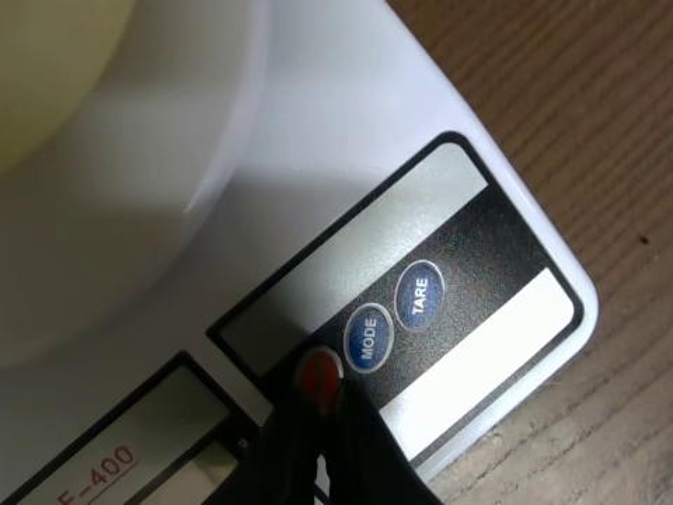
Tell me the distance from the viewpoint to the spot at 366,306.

9.8 cm.

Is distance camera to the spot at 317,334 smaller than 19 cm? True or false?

True.

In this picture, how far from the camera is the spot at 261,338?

9.6 cm.

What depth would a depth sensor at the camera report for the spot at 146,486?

9.6 cm.

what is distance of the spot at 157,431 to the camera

9.5 cm.

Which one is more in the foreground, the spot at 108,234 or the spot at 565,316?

The spot at 108,234.

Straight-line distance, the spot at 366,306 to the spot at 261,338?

2.3 cm.

